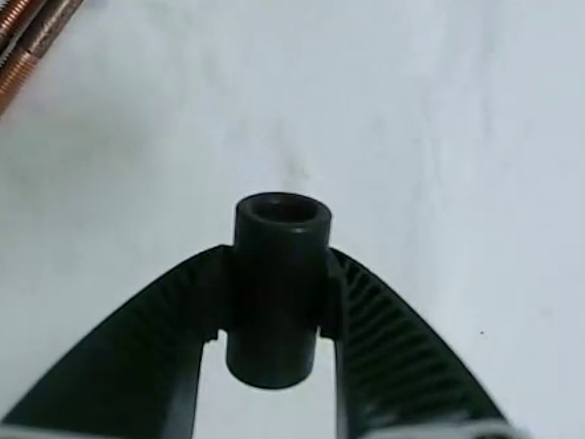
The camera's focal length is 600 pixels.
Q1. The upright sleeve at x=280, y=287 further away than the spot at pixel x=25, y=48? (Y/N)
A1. N.

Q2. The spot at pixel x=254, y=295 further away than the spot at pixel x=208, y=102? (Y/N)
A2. N.

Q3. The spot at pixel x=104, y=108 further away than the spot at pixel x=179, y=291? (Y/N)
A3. Y.

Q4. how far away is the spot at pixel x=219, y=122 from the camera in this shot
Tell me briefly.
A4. 22.0 centimetres or so.

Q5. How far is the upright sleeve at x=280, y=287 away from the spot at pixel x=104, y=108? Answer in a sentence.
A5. I get 12.6 centimetres.

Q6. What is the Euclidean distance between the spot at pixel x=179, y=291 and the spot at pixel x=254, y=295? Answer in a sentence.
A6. My estimate is 1.6 centimetres.

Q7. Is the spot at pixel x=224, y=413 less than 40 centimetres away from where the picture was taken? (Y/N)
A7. Y.

